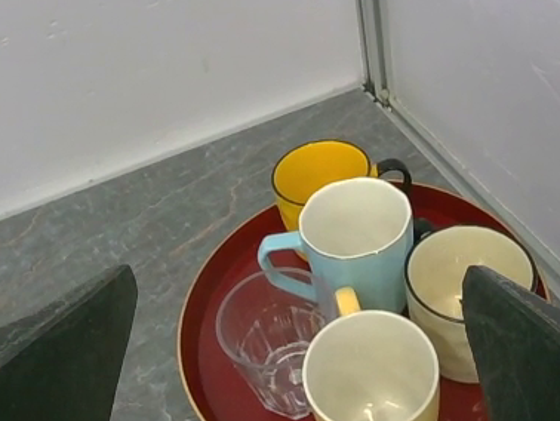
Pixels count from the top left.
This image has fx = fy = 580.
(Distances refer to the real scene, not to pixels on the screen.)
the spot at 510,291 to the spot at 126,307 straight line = 90 millimeters
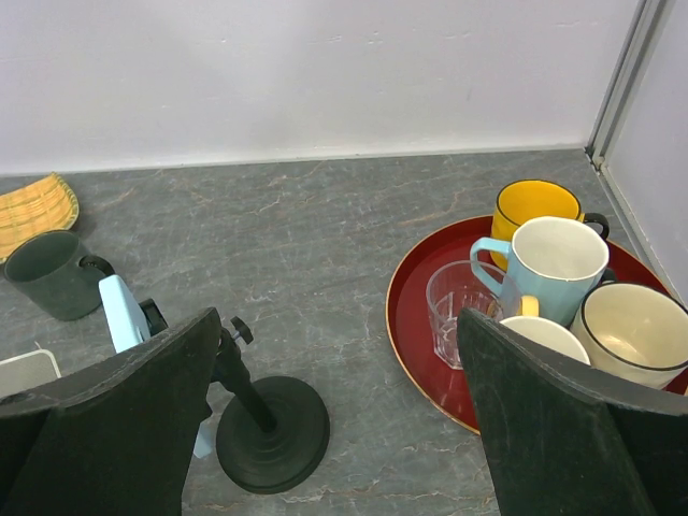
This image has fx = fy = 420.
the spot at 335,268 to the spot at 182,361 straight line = 441 millimeters
